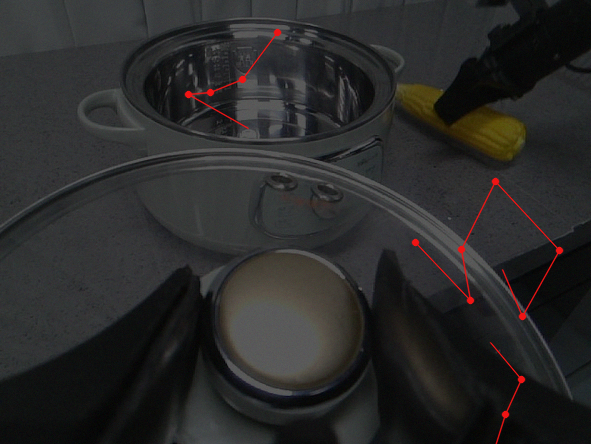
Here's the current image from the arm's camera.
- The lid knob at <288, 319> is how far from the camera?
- 11 cm
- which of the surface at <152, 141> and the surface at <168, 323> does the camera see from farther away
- the surface at <152, 141>
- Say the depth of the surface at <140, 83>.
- 39 cm
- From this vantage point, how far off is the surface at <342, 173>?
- 23 cm
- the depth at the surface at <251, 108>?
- 51 cm
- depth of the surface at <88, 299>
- 37 cm
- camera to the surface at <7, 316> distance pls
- 35 cm
